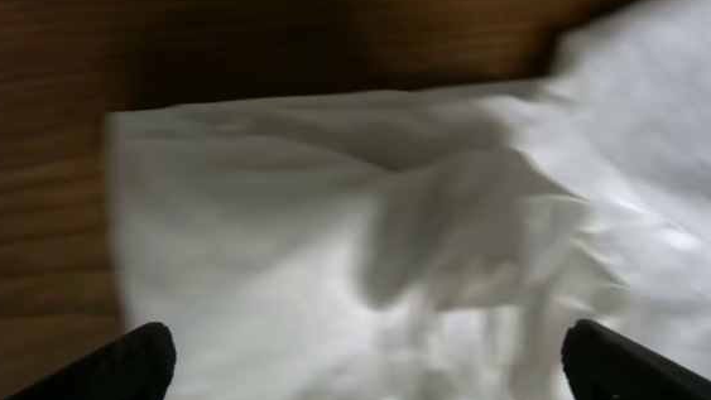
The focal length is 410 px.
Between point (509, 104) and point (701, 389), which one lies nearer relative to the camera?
point (701, 389)

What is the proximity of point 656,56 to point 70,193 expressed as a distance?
272mm

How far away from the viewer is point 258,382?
18.1 cm

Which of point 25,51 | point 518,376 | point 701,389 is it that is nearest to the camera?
point 701,389

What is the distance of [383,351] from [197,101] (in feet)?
0.46

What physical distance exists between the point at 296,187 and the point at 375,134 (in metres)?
0.04

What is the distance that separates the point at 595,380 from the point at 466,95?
14.8 cm

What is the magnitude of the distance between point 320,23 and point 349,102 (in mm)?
38

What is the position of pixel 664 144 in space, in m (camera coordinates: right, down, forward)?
(0.152, -0.027, 0.194)

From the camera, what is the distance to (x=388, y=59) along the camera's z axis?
0.632 ft

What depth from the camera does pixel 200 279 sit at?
175 mm

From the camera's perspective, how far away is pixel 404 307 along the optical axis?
18.6cm

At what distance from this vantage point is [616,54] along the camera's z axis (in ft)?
0.60

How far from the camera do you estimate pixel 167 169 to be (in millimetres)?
178

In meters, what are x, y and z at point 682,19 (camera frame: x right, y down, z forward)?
(0.161, -0.089, 0.193)

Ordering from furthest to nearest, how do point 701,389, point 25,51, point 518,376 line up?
1. point 518,376
2. point 25,51
3. point 701,389

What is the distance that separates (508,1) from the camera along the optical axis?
20.2 centimetres

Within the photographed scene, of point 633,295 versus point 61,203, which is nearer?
point 61,203

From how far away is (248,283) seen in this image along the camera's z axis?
178 millimetres

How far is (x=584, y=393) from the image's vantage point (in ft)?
0.28

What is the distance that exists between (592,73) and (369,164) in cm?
11.0

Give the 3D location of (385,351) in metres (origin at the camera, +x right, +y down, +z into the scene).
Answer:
(0.014, 0.070, 0.189)

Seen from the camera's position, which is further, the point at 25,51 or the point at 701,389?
the point at 25,51
